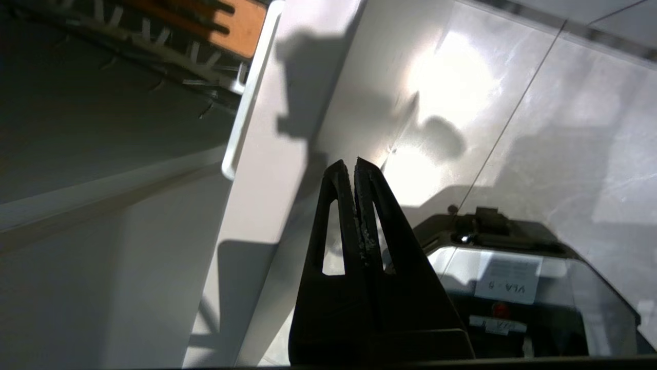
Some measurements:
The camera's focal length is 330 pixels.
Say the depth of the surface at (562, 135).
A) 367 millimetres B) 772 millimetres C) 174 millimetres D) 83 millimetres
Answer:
B
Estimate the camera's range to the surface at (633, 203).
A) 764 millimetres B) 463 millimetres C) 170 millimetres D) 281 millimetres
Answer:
A
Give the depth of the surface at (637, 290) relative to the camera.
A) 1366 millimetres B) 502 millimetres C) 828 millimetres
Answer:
C
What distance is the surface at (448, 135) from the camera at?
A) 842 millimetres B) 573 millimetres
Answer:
A
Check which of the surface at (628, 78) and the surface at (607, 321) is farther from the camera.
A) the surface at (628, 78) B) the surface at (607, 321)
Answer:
A
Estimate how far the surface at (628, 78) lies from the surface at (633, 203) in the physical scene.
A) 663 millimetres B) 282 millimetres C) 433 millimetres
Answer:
B
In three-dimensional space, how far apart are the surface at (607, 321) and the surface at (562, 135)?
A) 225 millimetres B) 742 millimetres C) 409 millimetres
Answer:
C
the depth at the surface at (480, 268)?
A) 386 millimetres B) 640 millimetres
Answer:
B
